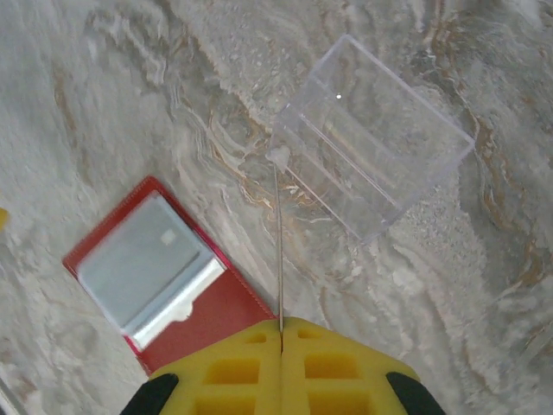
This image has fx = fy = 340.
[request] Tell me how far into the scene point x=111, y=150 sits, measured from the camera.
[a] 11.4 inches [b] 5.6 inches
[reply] [a]
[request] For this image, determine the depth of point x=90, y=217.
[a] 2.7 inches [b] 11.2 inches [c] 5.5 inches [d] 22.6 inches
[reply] [b]
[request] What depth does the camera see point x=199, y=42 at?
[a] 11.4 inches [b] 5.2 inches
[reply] [a]
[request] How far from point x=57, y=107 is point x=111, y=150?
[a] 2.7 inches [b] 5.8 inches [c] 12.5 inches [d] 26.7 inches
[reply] [a]
